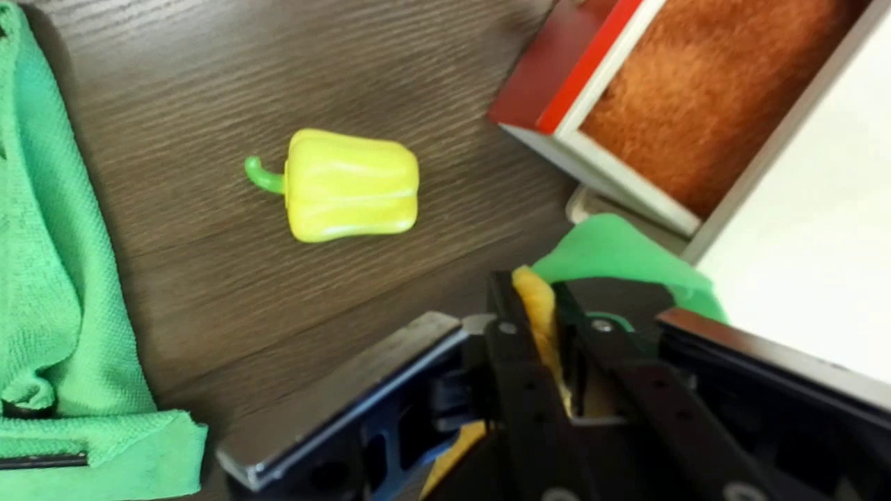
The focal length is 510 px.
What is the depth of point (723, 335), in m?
0.120
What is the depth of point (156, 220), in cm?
25.2
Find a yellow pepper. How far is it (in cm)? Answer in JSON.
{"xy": [351, 186], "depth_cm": 22.1}
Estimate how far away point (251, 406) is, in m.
0.289
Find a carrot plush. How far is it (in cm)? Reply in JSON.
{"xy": [537, 303], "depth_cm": 14.7}
